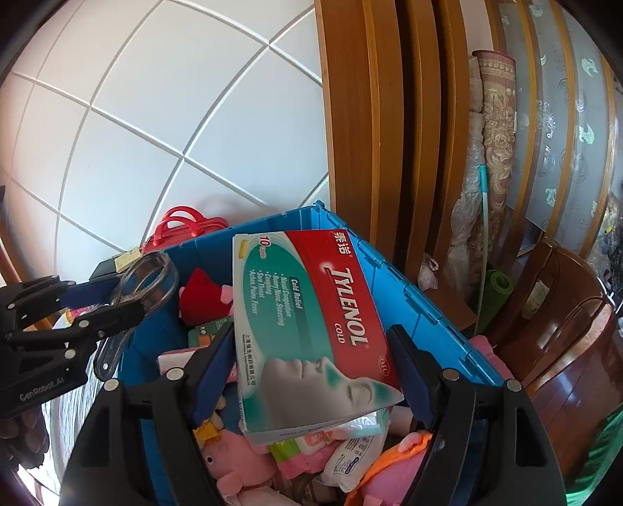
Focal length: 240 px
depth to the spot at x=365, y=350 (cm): 10.1
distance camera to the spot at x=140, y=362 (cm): 25.1
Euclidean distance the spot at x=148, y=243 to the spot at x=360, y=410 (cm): 73.1
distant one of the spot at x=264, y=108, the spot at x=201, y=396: spot at x=264, y=108
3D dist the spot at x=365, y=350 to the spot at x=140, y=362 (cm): 31.6
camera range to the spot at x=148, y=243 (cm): 59.8
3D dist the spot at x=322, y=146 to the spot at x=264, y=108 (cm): 22.0
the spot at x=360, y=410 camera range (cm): 8.4
